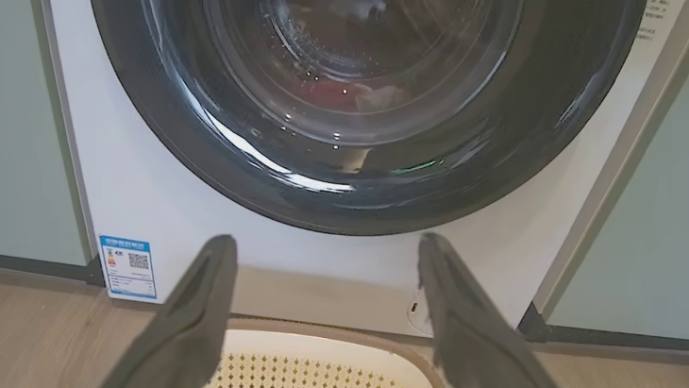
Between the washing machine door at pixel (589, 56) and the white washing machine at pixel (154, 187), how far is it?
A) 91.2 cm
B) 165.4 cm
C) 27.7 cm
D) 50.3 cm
D) 50.3 cm

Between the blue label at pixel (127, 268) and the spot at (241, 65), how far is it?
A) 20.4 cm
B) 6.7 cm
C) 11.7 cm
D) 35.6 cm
D) 35.6 cm

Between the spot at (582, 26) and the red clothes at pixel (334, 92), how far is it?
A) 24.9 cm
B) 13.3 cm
A) 24.9 cm

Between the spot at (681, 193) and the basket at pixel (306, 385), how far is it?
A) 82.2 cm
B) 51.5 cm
B) 51.5 cm

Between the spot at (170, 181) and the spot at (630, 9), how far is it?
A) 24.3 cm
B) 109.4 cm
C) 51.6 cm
C) 51.6 cm

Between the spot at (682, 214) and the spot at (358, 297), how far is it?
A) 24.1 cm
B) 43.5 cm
B) 43.5 cm

